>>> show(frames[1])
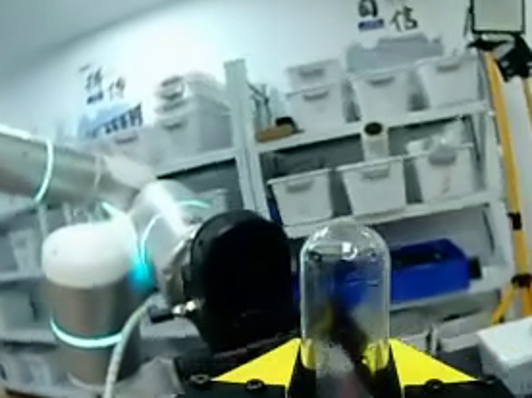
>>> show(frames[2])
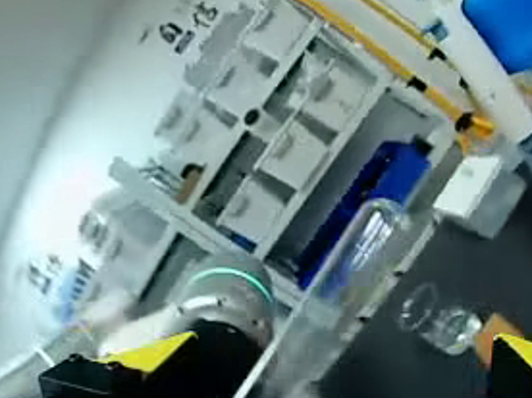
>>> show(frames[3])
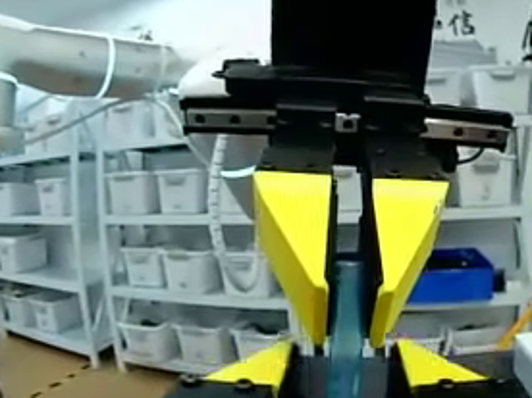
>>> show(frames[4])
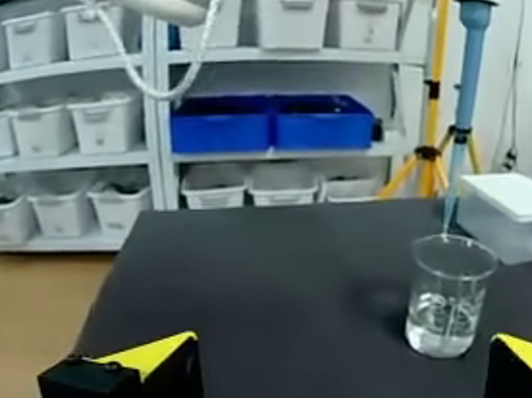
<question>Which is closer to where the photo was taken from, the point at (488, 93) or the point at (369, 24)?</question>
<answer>The point at (369, 24).</answer>
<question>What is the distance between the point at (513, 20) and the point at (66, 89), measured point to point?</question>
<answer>2.64 m.</answer>
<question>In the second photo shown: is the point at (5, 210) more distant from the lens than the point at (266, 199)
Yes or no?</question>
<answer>Yes.</answer>
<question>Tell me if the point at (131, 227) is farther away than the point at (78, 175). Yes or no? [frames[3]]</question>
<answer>Yes.</answer>
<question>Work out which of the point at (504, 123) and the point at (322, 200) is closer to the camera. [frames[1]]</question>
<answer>The point at (504, 123).</answer>
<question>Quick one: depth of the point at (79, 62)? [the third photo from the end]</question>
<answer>2.48 m.</answer>
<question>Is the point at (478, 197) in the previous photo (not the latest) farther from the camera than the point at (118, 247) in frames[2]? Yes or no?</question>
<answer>No.</answer>
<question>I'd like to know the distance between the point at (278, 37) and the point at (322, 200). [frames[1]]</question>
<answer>1.17 m.</answer>
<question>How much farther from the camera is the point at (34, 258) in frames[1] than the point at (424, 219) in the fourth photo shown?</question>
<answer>1.80 m.</answer>
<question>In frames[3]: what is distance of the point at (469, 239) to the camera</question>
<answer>2.12 m.</answer>
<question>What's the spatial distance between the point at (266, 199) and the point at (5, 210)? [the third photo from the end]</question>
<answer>2.15 m.</answer>
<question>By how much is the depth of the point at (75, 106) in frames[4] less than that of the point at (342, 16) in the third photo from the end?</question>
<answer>0.58 m.</answer>
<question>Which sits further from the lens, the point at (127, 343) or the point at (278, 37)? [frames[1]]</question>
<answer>The point at (278, 37).</answer>
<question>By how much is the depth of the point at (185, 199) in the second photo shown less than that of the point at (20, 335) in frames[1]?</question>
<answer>0.49 m.</answer>
